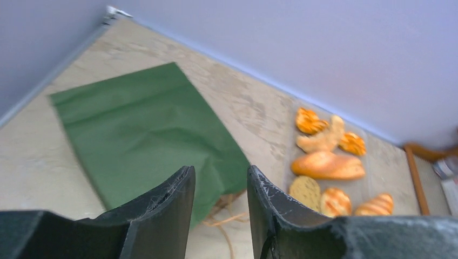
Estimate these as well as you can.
Query: If the robot was trying to centre the bun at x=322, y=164, did its aim overshoot to the left?
Result: yes
Query: Suppose the image is mirrored across its horizontal midline. Is the bun then right or left of centre?
Result: right
